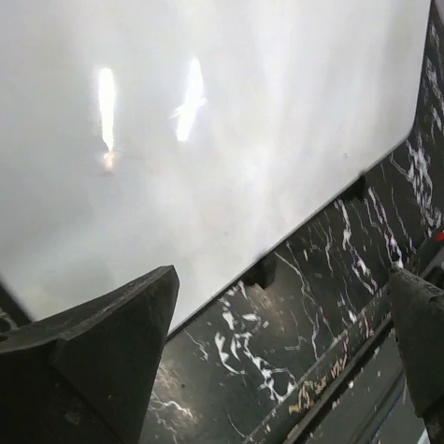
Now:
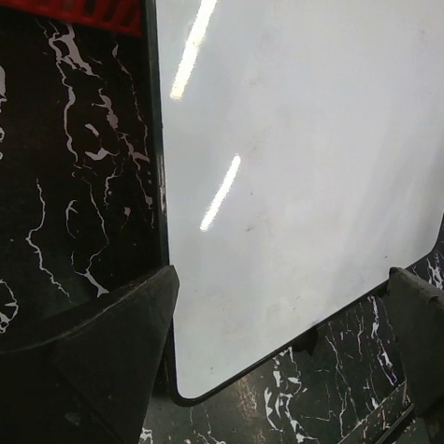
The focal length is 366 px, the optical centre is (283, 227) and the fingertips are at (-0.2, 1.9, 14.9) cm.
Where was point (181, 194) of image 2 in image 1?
out of view
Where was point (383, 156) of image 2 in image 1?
[307, 24]
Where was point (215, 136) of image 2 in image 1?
out of view
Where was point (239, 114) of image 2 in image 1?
out of view
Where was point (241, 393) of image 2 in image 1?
[186, 346]
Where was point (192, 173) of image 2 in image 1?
out of view
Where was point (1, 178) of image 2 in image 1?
out of view
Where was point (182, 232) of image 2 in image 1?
out of view
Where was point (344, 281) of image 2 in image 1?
[292, 198]
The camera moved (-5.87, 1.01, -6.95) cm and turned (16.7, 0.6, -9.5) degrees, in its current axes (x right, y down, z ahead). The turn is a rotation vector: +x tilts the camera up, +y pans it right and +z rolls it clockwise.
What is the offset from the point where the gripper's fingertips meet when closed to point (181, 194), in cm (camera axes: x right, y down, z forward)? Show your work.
In image 1: out of view, so can't triangulate
Estimated depth ≈ 19.4 cm
Right of the camera = (x - centre x) × depth / focal length = (181 - 283) × 19.4 / 366 = -5.4 cm
Down from the camera = (y - centre y) × depth / focal length = (194 - 227) × 19.4 / 366 = -1.7 cm
Offset = (right, down, depth) - fingertips = (-5.4, -1.7, 19.4) - (-0.2, 1.9, 14.9) = (-5.2, -3.6, 4.5) cm
Between the fingers? no
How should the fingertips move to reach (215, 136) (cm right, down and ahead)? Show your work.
In image 1: out of view, so can't triangulate
Estimated depth ≈ 19.8 cm
Right of the camera = (x - centre x) × depth / focal length = (215 - 283) × 19.8 / 366 = -3.7 cm
Down from the camera = (y - centre y) × depth / focal length = (136 - 227) × 19.8 / 366 = -4.9 cm
Offset = (right, down, depth) - fingertips = (-3.7, -4.9, 19.8) - (-0.2, 1.9, 14.9) = (-3.5, -6.8, 4.9) cm
Between the fingers? no
